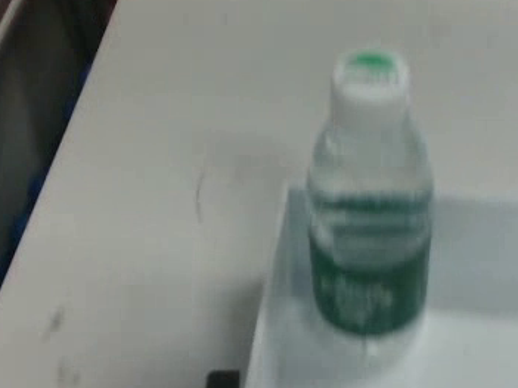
The span of the bottle from edge to edge is 0.05 m.
The bottle has a depth from the camera of 0.38 m.
Measured from the camera, the white box is 0.47 m away.
The worktop appears at a camera distance of 0.62 m.
Measured in 3D, the distance from the white box at pixel (508, 385) to the worktop at pixel (183, 105) is 0.29 m.
